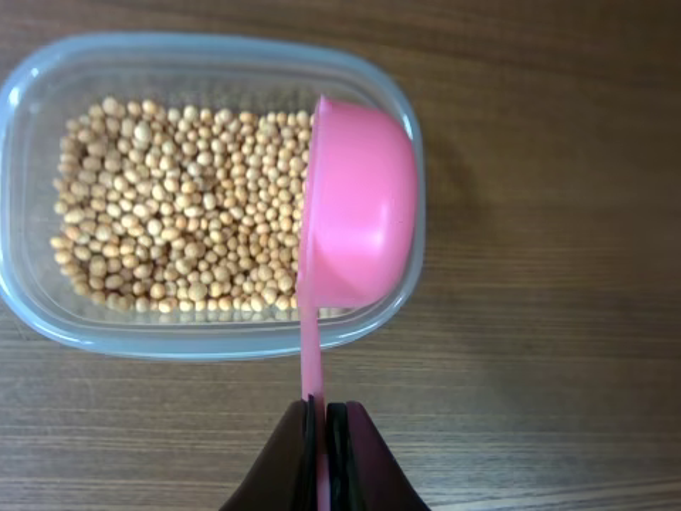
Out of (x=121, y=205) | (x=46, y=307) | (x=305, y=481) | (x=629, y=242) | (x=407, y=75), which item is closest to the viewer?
(x=305, y=481)

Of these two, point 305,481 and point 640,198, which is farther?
point 640,198

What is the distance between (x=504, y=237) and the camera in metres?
0.274

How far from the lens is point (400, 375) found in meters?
0.257

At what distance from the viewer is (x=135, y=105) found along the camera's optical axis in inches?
7.52

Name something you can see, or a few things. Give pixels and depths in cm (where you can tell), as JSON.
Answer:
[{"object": "pink scoop", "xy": [358, 199]}, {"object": "tub", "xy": [13, 169], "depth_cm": 15.7}]

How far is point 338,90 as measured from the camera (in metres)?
0.190

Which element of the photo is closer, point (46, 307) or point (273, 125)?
point (46, 307)

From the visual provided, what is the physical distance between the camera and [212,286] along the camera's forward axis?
0.205 meters

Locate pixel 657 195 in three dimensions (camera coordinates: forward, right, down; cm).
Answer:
(29.8, 20.3, -3.9)

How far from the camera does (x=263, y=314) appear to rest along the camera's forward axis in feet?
0.659

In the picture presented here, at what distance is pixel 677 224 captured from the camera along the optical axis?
0.987ft

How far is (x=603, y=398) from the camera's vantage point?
284mm

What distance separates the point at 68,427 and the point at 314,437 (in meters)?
0.198

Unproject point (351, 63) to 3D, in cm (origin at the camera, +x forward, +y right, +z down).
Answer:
(18.2, 0.4, -7.6)

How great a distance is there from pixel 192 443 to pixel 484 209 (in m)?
0.206

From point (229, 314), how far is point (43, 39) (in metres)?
0.170

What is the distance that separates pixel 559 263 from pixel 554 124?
0.280 feet
